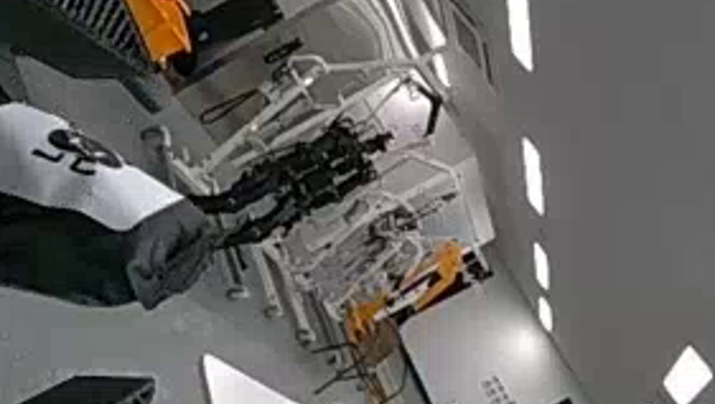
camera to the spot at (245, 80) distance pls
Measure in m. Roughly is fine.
5.21

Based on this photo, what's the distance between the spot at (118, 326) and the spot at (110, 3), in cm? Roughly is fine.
233

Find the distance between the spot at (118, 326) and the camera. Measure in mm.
2222

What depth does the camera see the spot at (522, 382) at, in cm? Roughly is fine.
758

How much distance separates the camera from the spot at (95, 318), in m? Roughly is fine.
2.10

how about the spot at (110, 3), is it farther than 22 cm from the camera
No.

